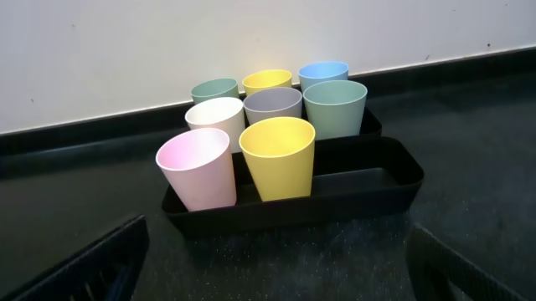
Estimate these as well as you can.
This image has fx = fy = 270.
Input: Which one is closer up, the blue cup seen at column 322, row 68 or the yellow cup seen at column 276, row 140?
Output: The yellow cup.
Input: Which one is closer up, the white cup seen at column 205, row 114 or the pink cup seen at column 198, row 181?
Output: The pink cup.
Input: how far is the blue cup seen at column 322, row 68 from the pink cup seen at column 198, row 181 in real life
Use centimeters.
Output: Approx. 27.3 cm.
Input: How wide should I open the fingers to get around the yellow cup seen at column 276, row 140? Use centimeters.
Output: Approx. 6.3 cm.
